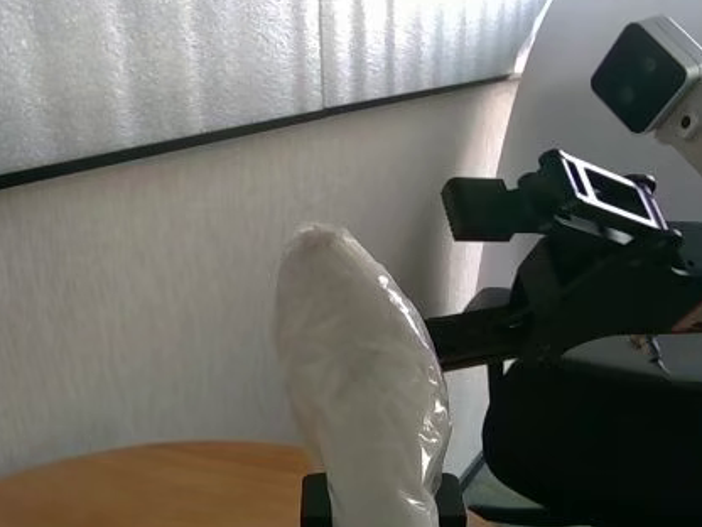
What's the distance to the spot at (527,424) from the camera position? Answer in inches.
About 44.5 in.

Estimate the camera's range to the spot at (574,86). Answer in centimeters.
About 133.2 cm.

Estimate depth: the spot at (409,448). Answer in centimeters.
About 15.4 cm.

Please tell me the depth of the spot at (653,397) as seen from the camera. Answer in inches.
About 44.0 in.

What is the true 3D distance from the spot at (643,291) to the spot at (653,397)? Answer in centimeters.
About 100.6 cm.

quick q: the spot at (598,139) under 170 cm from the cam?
Yes.

